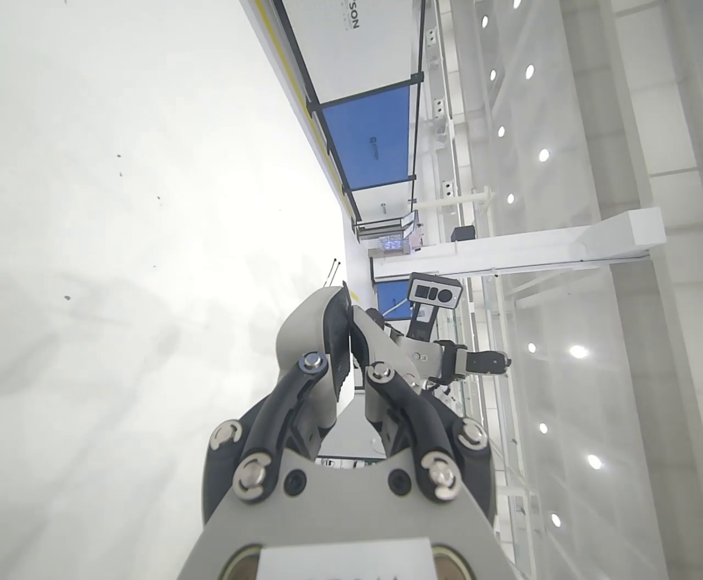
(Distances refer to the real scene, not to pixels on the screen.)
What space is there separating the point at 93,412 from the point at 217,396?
9.3cm

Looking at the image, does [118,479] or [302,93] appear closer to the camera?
[118,479]

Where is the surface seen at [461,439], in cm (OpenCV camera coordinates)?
(3.3, 3.9, 7.2)

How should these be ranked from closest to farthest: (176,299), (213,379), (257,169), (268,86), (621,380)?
(176,299)
(213,379)
(257,169)
(268,86)
(621,380)

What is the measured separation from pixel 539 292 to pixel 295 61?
161.89 inches

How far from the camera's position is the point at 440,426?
0.073 metres

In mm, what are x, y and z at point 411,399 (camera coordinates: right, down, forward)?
(20, 30, 79)

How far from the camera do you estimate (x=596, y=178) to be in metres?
2.713

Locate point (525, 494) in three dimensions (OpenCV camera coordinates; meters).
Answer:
(2.760, 2.913, 3.784)

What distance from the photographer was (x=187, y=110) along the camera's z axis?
0.674ft

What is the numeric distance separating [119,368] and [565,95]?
183.80 inches

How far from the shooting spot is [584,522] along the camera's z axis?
2893 mm

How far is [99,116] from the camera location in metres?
0.140

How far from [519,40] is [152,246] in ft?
18.329

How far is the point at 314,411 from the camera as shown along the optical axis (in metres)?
0.091

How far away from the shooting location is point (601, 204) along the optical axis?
8.848 feet

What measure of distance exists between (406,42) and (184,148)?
238.5 cm

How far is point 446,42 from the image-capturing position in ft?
13.360

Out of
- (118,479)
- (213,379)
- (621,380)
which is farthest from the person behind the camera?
(621,380)

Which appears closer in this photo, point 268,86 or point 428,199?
point 268,86

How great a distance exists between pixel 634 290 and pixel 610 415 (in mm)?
1386

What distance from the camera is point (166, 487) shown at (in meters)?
0.161

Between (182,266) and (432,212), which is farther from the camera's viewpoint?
(432,212)
